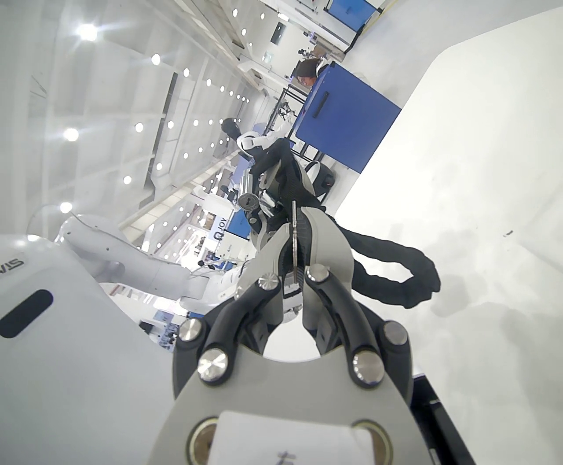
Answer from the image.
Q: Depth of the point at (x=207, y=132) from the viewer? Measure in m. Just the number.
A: 6.086
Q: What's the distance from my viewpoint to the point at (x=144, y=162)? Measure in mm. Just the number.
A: 4471
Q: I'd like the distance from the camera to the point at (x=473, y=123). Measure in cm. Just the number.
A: 37.5
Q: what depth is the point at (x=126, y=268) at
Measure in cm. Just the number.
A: 44.4
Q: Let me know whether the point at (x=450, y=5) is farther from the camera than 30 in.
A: Yes.
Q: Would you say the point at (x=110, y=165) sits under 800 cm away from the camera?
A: Yes.
